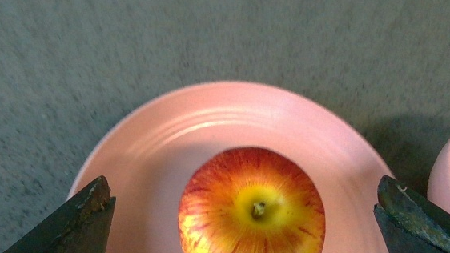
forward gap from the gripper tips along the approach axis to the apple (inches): 0.6
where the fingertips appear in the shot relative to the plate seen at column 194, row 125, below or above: below
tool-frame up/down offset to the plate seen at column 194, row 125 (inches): down: 2.0
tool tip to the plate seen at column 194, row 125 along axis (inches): 4.5
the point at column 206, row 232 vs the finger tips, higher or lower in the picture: lower
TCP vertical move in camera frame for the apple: down
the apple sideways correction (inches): right: 0.3
